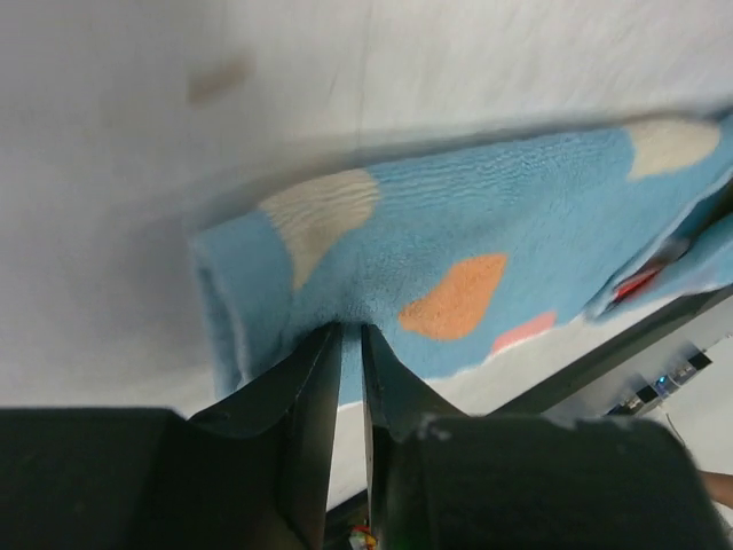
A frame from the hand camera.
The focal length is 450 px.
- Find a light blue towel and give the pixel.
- (458,235)
